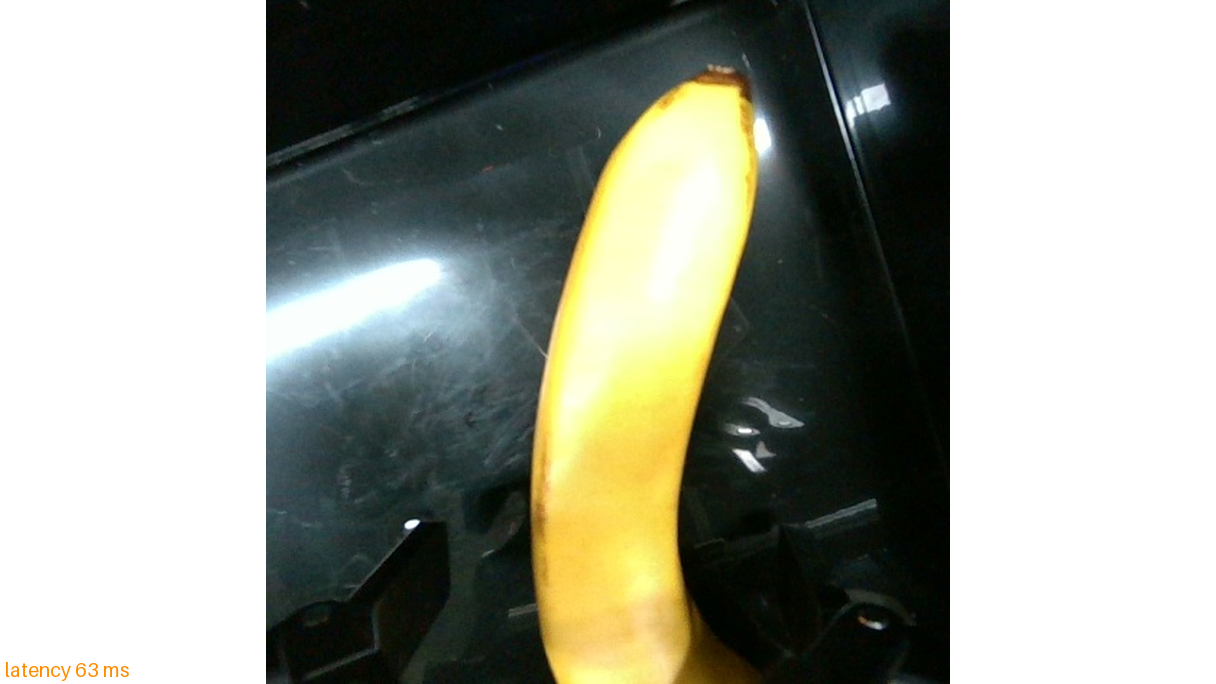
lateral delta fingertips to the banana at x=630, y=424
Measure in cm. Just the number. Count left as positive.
-0.7

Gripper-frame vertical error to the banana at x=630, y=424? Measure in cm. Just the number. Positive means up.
4.9

